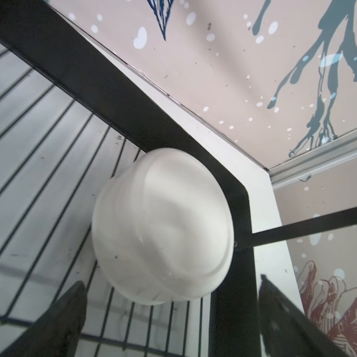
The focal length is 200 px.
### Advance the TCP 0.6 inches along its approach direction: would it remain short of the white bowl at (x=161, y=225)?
yes

